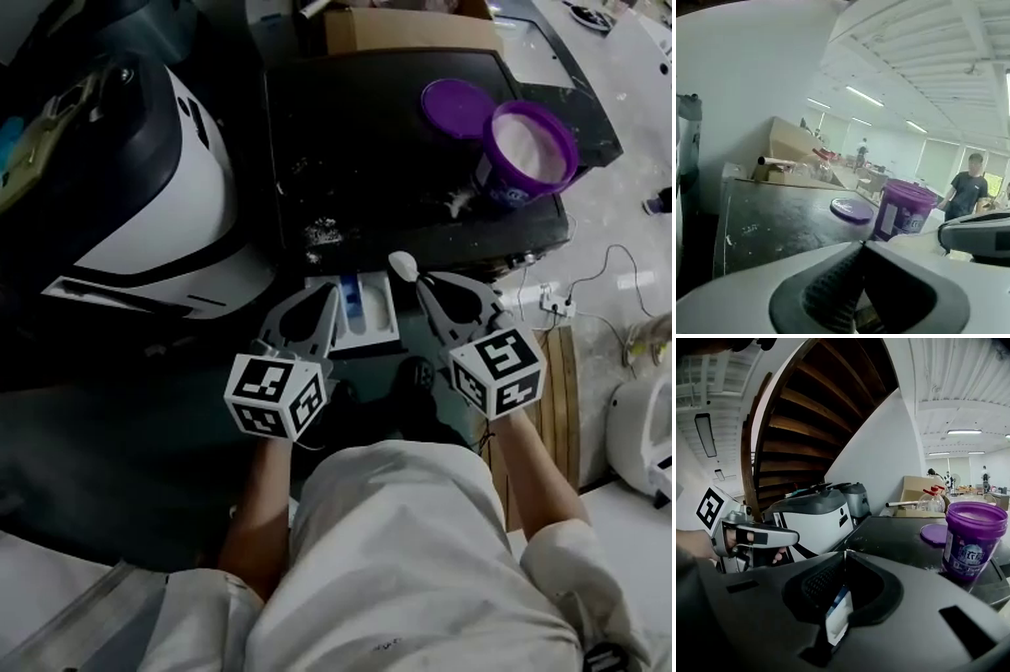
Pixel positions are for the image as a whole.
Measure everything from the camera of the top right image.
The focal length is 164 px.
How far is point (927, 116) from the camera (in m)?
4.438
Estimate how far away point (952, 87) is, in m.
2.727
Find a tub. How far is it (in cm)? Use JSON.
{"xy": [903, 206], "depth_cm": 41.6}
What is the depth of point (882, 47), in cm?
222.4
